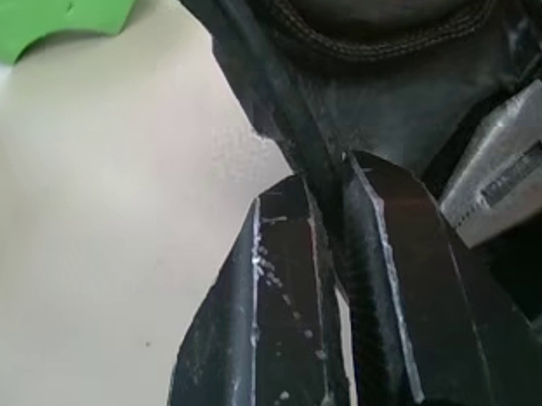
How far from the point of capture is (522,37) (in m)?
0.120

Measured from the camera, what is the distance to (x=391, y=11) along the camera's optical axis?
3.88 inches

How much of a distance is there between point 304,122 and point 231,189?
4.50 inches

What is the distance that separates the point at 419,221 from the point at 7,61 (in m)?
0.325

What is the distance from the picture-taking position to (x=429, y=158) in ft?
0.399

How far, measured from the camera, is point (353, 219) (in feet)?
0.282

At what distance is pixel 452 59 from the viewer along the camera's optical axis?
116 millimetres

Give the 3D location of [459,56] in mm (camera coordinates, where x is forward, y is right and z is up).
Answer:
(116, 32, 25)

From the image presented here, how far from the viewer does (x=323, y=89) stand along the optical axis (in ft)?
0.360

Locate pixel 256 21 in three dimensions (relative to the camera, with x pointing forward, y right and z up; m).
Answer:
(0.095, -0.002, 0.026)

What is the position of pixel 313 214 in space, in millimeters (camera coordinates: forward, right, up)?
(82, 5, -1)

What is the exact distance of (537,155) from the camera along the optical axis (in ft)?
0.409

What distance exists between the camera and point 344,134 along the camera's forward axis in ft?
0.374

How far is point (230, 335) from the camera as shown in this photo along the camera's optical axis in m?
0.064
